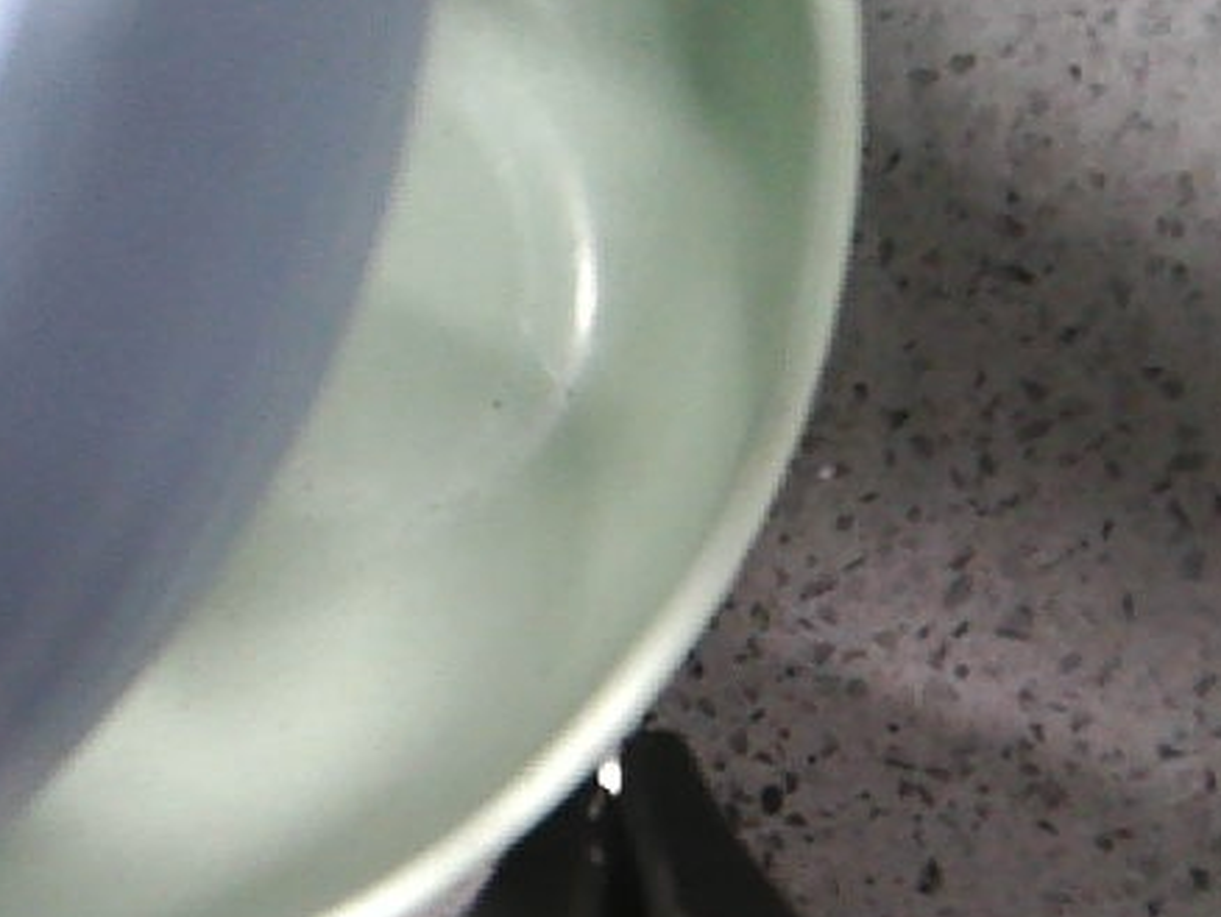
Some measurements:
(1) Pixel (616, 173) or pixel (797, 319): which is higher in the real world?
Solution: pixel (797, 319)
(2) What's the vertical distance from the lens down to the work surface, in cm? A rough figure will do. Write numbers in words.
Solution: fifteen centimetres
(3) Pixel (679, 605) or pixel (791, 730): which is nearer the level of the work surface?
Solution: pixel (791, 730)
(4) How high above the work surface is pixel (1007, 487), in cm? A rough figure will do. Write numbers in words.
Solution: zero centimetres
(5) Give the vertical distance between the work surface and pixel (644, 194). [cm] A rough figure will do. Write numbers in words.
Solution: two centimetres
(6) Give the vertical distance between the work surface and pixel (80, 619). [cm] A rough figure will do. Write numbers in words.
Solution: two centimetres
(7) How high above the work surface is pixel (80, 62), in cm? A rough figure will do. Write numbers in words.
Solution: two centimetres
